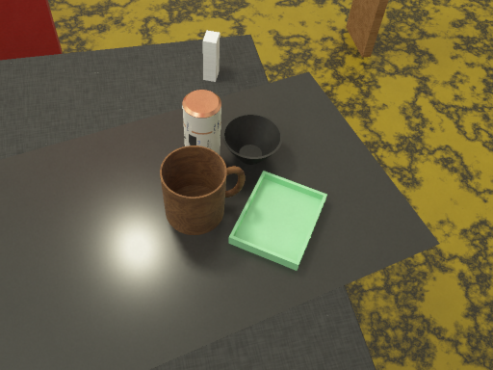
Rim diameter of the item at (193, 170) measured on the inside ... 8.3 cm
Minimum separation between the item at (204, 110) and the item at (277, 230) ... 6.9 cm
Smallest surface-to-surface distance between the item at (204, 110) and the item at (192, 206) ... 1.8 cm
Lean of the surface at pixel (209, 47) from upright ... 1°
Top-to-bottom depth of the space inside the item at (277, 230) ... 1.3 cm
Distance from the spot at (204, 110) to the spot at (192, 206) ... 13.1 cm
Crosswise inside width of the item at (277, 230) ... 9.4 cm
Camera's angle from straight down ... 36°
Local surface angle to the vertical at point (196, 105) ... 90°
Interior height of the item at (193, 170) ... 8.8 cm
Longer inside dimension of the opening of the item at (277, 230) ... 12.0 cm
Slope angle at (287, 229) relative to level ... 0°
